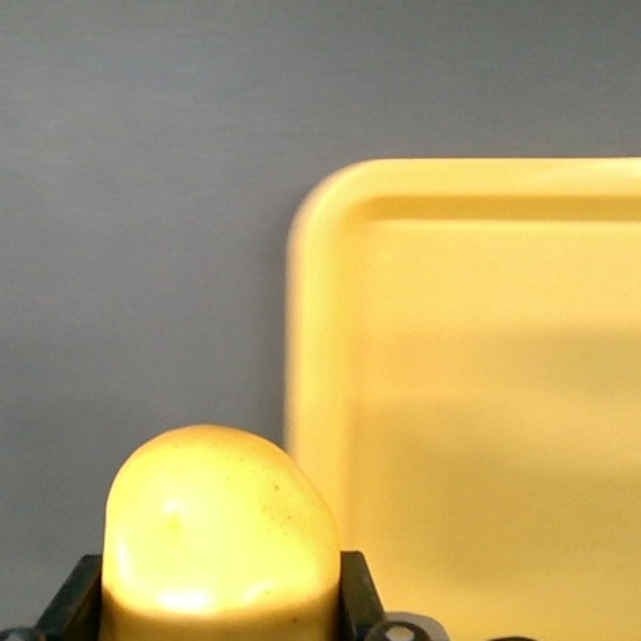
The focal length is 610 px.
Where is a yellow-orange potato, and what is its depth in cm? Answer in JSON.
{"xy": [213, 560], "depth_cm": 13.2}
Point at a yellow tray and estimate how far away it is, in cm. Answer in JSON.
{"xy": [307, 311], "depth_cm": 26.0}
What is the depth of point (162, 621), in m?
0.13
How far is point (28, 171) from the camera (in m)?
0.29
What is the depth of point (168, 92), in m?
0.28
